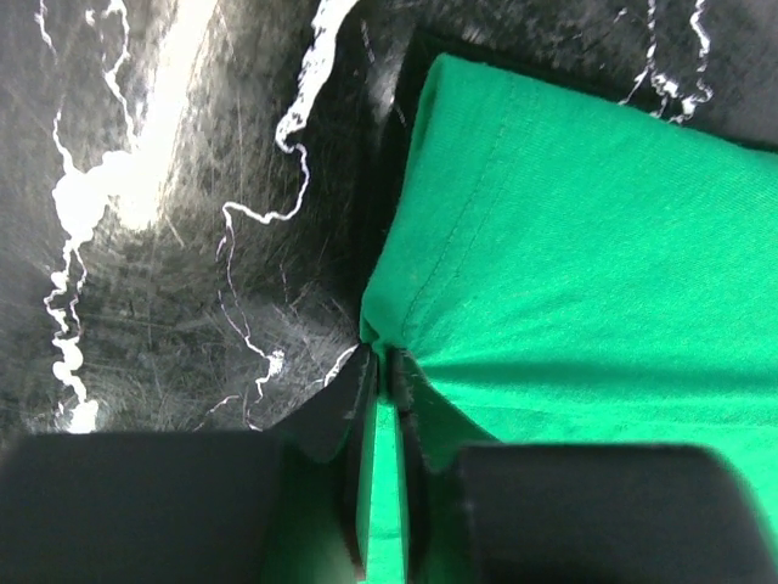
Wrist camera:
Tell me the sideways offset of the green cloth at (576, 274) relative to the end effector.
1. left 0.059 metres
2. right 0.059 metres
2
